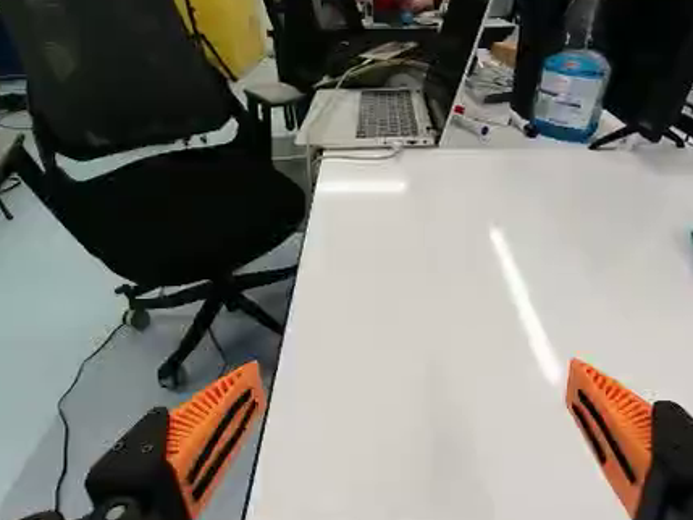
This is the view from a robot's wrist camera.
> Has the spray bottle at pixel (580, 39) got more than 40 centimetres of space between it and the camera? Answer yes or no.
yes
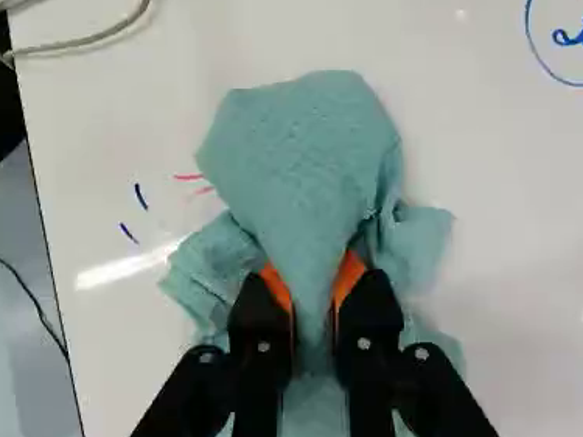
> Has point (414, 249) got more than 8 centimetres of space between it and the camera? Answer yes or no.
yes
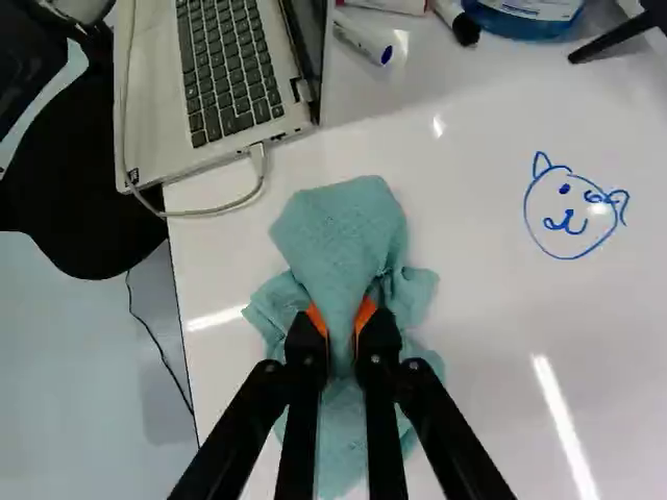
> Has the laptop at pixel (224, 84) got more than 40 centimetres of space between it and the camera? Answer yes or no.
no
